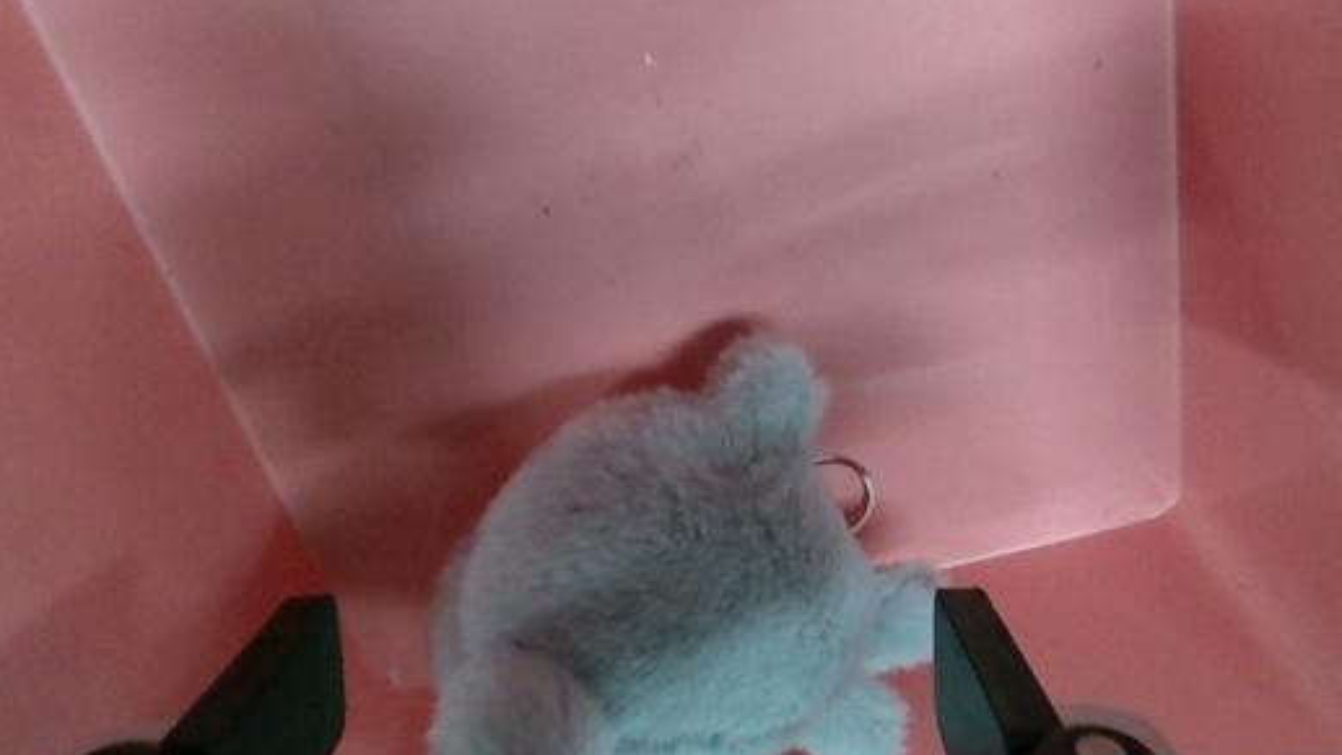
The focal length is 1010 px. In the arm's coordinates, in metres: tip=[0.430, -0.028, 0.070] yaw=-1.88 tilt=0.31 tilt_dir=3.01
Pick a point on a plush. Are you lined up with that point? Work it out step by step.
Plush: at (665, 616)
Spot straight below the gripper: (637, 565)
Gap right in the image ≈ 0.004 m
Gap up in the image ≈ -0.009 m
Image right, in the arm's axes = (cos(yaw), sin(yaw)) = (cos(-1.88), sin(-1.88)) = (-0.304, -0.953)
Image up, in the arm's axes = (-sin(yaw), cos(yaw)) = (0.953, -0.304)
Move = gap right × image right + gap up × image up = 0.004 × (-0.304, -0.953) + (-0.009) × (0.953, -0.304) = (-0.010, -0.001) m
Goal = tip + move = (0.430, -0.028) + (-0.010, -0.001) = (0.420, -0.029) m
Length of the move = √((-0.010)² + (-0.001)²) = 0.010 m
Lined up (within 0.02 m)? 0.010 < 0.02, so yes
